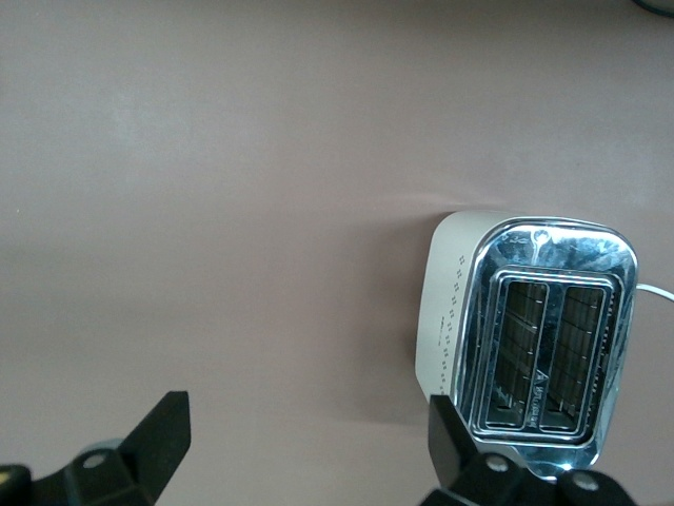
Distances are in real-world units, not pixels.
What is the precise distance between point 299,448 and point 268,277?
0.245m

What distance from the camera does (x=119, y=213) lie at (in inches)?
20.18

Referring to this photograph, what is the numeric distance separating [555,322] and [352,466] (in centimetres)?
36.3

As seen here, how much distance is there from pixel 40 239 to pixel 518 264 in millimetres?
561

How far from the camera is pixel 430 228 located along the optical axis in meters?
0.523

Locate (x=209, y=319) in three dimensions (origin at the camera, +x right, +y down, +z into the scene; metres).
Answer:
(-0.172, 0.086, 0.535)

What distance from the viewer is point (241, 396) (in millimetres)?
551

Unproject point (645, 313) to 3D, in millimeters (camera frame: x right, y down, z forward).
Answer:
(414, 80, 547)

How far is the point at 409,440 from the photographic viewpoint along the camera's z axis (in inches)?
22.27

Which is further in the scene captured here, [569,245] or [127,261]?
[127,261]

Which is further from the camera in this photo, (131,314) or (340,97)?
(131,314)

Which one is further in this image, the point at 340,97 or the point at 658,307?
the point at 658,307

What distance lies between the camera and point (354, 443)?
1.852ft

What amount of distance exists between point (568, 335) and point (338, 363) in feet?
0.913

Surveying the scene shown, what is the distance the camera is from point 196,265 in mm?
524

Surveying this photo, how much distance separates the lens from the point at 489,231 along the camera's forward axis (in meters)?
0.353

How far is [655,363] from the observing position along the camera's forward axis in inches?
21.95
